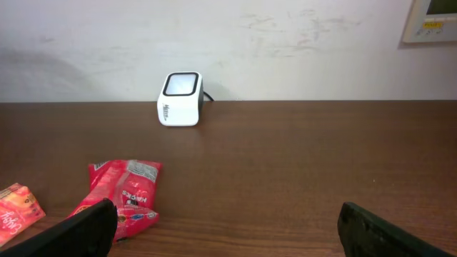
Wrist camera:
Input: Someone directly in front of the camera, looking back at it, wants to face the barcode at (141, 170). Should they turn left or right?
Output: Right.
Input: To approach the barcode from the side away from the orange packet at (21, 211), do I come in from the left or right, in the camera view?
Output: Right.
Input: Does dragging the orange packet at (21, 211) rightward take it away from the middle of the image?
Output: No.
Input: Printing this photo line by line beginning at the top, would the orange packet at (21, 211) start printing later than the barcode?
Output: Yes.
